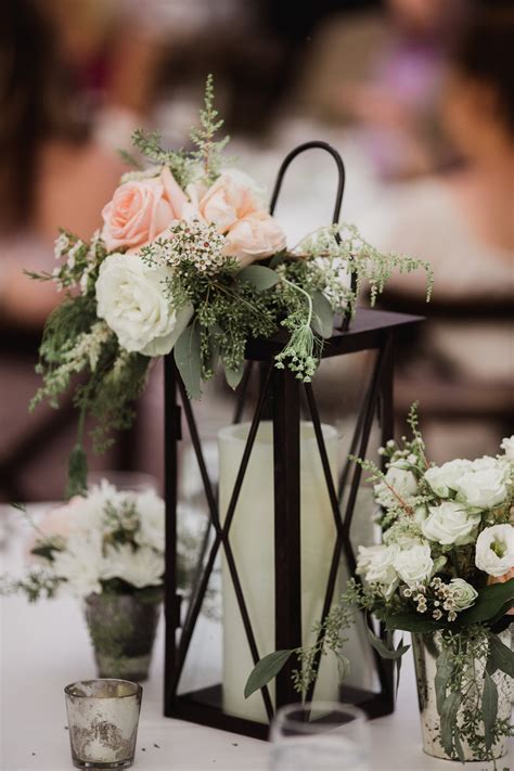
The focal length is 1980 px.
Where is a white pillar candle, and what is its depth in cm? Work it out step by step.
Position in the image: (261, 559)
Opposite edges: (264, 721), (270, 424)
Size in pixels = sqrt((270 - 264)**2 + (721 - 424)**2) = 297 px
Real size ~ 24.2 cm
Distance = focal length * real size / size in pixels = 1980 * 24.2 / 297 = 161.3 cm
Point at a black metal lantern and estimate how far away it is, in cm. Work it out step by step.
Position in the image: (281, 519)
Opposite edges: (229, 728), (337, 155)
Size in pixels = sqrt((337 - 229)**2 + (728 - 155)**2) = 583 px
Real size ~ 47.5 cm
Distance = focal length * real size / size in pixels = 1980 * 47.5 / 583 = 161.3 cm
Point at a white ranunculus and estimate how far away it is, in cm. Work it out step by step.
Position in the image: (139, 305)
Opposite edges: (107, 257), (168, 352)
Size in pixels = sqrt((168 - 107)**2 + (352 - 257)**2) = 113 px
Real size ~ 8.8 cm
Distance = focal length * real size / size in pixels = 1980 * 8.8 / 113 = 154.2 cm
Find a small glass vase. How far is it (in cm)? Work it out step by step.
Position in the image: (123, 632)
Opposite edges: (123, 679), (124, 594)
Size in pixels = sqrt((124 - 123)**2 + (679 - 594)**2) = 85 px
Real size ~ 7.4 cm
Distance = focal length * real size / size in pixels = 1980 * 7.4 / 85 = 172.4 cm
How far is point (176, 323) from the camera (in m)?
1.546
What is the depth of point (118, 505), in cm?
179.7
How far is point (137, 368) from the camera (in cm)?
166.8
